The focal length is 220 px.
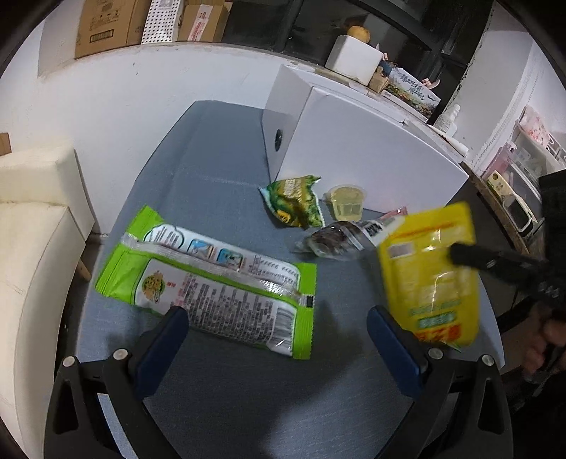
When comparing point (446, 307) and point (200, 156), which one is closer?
point (446, 307)

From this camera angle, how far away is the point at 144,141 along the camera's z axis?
0.421m

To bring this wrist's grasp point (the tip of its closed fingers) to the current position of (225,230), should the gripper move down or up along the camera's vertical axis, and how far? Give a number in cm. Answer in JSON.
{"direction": "up", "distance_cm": 4.6}

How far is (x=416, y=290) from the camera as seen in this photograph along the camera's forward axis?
0.481 ft

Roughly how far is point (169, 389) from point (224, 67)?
502 millimetres

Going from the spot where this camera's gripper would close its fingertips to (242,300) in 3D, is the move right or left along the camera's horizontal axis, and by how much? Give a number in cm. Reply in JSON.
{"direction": "left", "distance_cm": 2.3}

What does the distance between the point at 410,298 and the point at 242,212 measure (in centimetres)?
16.5

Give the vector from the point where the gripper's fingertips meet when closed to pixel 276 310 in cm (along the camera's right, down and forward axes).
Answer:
(-0.2, 0.8, 0.5)

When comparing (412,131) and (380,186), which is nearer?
(380,186)

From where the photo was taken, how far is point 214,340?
4.89 inches

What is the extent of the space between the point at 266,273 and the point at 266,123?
0.251 m

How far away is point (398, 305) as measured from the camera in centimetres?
15.6

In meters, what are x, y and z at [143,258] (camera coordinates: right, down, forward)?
(-0.091, 0.010, 0.125)

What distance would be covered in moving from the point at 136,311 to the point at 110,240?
6.8 cm

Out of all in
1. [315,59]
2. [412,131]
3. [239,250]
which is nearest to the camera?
[239,250]

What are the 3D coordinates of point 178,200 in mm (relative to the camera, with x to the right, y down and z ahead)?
(-93, -41, 184)

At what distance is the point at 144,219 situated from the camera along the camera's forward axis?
0.144m

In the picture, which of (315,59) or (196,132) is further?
(315,59)

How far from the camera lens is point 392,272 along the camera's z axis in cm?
16.3

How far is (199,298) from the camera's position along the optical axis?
0.126 meters

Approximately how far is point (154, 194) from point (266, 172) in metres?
0.132

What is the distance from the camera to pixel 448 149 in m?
0.503

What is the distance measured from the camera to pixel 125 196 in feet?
1.770

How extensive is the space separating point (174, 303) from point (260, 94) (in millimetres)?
445

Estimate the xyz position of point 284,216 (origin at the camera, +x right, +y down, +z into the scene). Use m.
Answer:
(0.005, -0.025, 0.190)

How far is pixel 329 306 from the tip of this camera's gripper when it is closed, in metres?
0.056

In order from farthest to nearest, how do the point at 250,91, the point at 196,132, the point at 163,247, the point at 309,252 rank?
the point at 250,91, the point at 196,132, the point at 309,252, the point at 163,247
